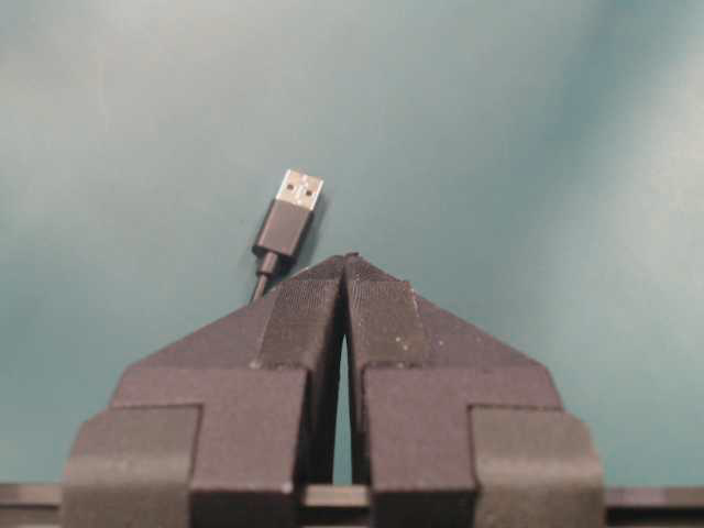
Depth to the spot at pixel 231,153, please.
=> 8.9in
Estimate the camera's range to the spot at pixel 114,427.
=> 3.0in
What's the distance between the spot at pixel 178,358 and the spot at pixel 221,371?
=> 0.3in
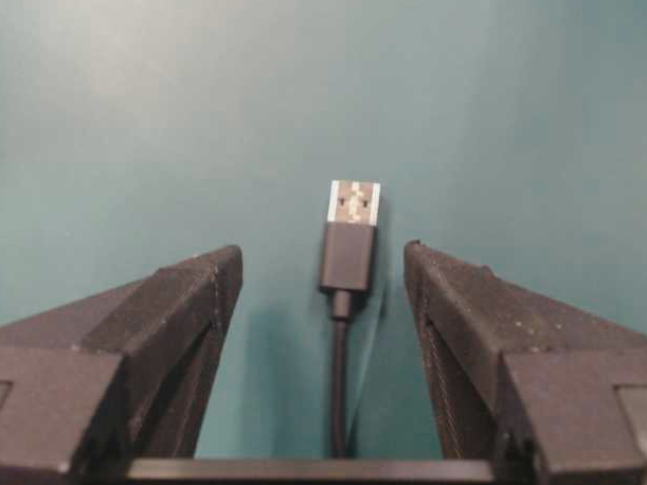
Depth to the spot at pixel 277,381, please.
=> 6.6in
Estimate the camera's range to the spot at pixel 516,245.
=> 6.8in
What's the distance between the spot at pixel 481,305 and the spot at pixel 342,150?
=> 3.5in
